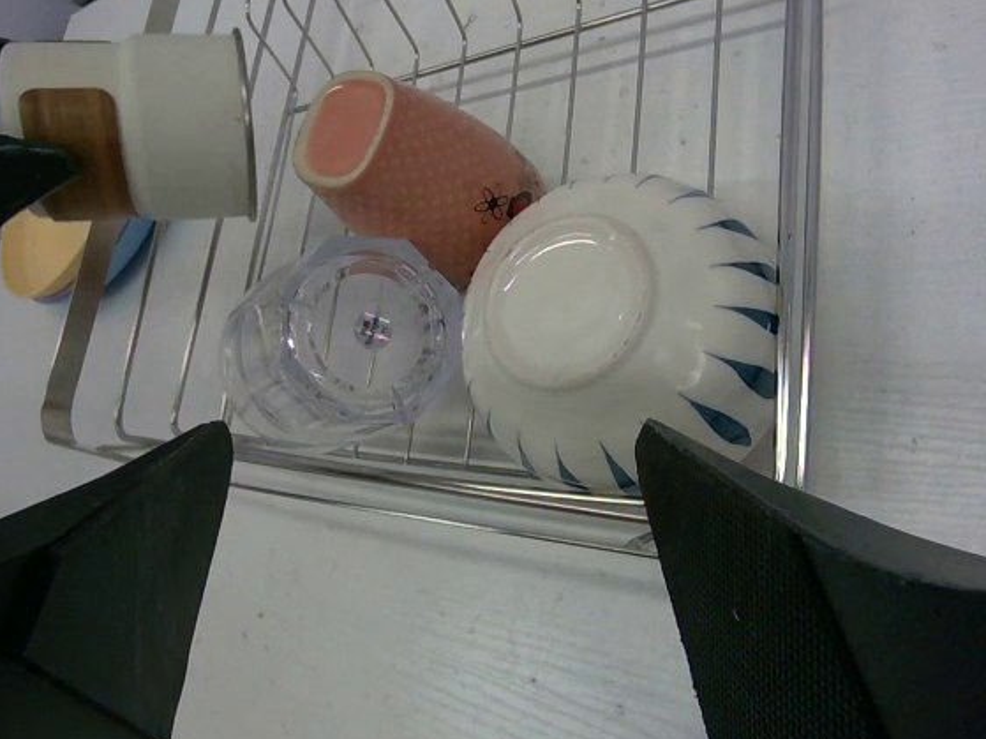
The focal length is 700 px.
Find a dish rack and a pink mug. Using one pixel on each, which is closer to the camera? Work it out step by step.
Dish rack: pixel (623, 34), depth ~ 31.7 cm
Pink mug: pixel (399, 164), depth ~ 22.9 cm
Comparison: 22.9 < 31.7
Closer: pink mug
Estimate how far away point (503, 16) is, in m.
0.365
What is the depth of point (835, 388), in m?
0.229
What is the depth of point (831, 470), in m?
0.224
